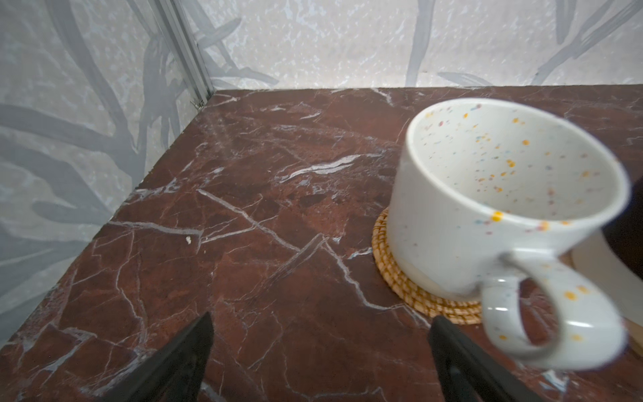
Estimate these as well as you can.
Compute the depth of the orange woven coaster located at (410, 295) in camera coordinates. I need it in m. 0.162 meters.
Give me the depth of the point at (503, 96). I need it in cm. 33.3 centimeters.
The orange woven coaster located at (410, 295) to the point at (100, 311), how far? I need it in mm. 237 millimeters.
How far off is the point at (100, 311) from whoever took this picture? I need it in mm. 175 millimeters.
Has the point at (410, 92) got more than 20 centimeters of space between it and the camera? Yes.
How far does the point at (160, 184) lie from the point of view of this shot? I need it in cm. 26.3 centimeters.
